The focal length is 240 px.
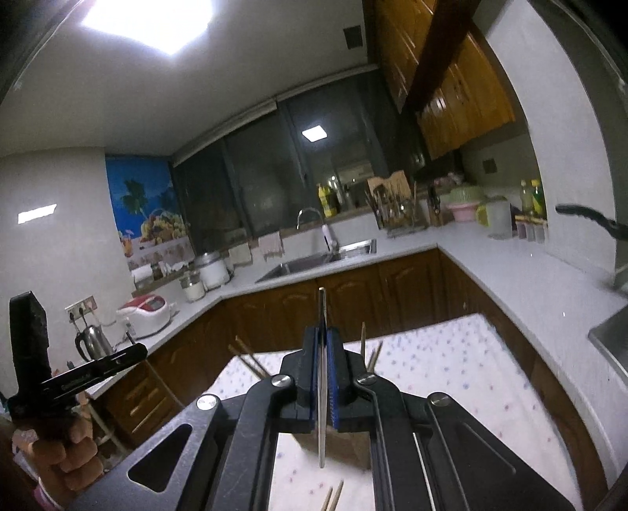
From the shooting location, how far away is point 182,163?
2.158m

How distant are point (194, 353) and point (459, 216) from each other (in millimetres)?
1894

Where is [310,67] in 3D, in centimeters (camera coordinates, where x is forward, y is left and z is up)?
(143.2, 7.0, 161.5)

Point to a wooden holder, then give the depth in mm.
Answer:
(338, 448), 282 mm

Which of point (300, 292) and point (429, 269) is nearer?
point (429, 269)

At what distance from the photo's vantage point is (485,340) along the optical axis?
43.8 centimetres

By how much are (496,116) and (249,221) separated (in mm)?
2083

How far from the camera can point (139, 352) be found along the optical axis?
0.183m

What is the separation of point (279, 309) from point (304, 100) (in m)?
1.776

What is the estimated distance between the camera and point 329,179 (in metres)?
1.914

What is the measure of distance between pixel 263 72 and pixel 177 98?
0.676 m

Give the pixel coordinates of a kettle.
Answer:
(92, 342)

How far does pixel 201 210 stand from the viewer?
2259 millimetres

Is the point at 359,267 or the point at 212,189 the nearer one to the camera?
the point at 359,267

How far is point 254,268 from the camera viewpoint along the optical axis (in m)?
2.087

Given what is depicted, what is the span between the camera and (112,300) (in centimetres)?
119.7

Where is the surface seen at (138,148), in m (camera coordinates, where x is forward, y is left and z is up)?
(1.580, 1.694, 1.133)

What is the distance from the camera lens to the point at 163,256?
1.892 m

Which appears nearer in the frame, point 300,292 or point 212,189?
point 300,292
